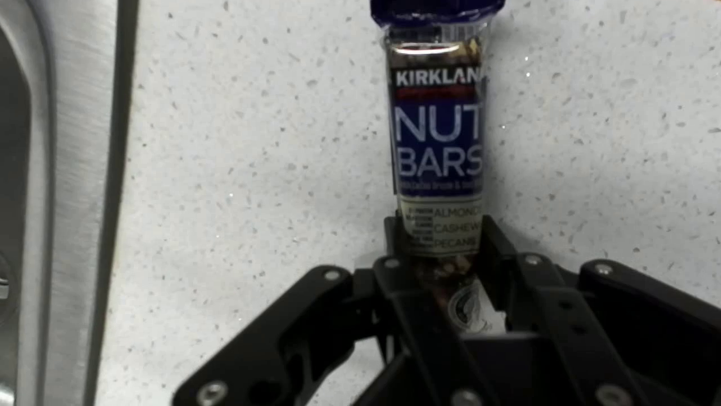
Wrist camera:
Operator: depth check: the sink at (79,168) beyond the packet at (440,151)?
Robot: yes
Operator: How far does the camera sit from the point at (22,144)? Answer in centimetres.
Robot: ~19.7 cm
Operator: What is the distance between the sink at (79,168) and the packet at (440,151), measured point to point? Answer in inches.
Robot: ~6.5 in
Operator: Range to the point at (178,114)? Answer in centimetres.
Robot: ~17.9 cm
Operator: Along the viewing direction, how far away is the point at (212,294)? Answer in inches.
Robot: ~8.2 in
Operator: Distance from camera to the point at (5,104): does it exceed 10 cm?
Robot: yes
